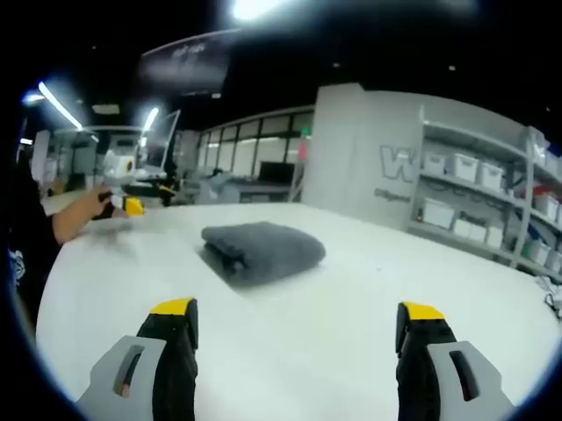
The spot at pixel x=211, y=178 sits 8.2 feet from the camera.
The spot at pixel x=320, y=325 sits 0.7 feet from the camera.
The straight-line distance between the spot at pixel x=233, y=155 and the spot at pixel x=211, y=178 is 9.6 feet.
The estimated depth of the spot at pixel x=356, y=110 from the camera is 7.8 feet.
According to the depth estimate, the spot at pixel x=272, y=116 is 13.5 feet from the camera.
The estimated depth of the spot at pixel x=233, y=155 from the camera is 16.7 feet.
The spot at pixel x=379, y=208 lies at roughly 8.0 feet from the camera.
